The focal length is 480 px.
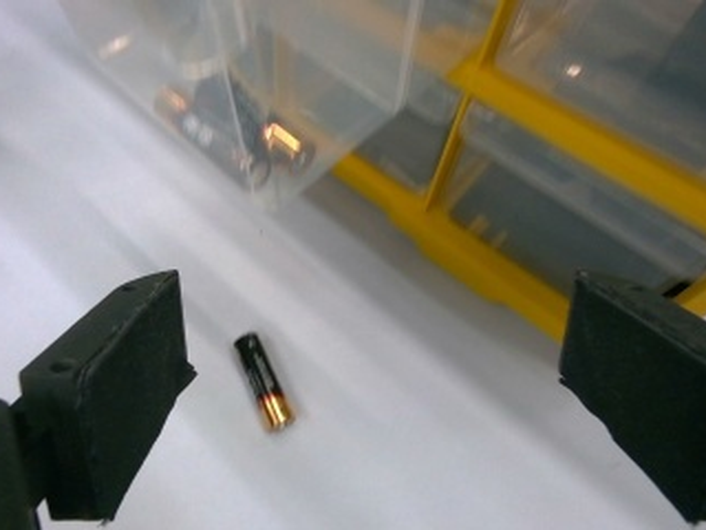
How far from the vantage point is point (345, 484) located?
22.2 cm

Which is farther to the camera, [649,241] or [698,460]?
[649,241]

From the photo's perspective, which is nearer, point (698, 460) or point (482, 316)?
point (698, 460)

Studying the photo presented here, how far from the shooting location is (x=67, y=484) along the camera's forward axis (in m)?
0.065

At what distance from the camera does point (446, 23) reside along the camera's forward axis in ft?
0.577

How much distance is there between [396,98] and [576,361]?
11.6 cm

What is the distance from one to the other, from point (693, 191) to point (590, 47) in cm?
6.3

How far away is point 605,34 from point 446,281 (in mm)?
154

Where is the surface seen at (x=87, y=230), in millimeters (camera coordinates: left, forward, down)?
(162, 284, -21)

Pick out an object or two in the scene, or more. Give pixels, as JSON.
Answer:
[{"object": "clear drawer", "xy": [241, 78]}]

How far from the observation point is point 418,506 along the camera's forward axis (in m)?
0.220

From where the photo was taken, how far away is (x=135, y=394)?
77 millimetres

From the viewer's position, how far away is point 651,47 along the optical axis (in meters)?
0.160

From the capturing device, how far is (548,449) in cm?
23.9

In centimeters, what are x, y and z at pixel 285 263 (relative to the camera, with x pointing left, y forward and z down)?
(4.0, 28.5, -0.1)

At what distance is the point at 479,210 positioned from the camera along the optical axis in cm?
25.9

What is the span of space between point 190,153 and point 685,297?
29.2 centimetres

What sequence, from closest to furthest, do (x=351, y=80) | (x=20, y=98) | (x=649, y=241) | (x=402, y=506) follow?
(x=351, y=80) → (x=649, y=241) → (x=402, y=506) → (x=20, y=98)
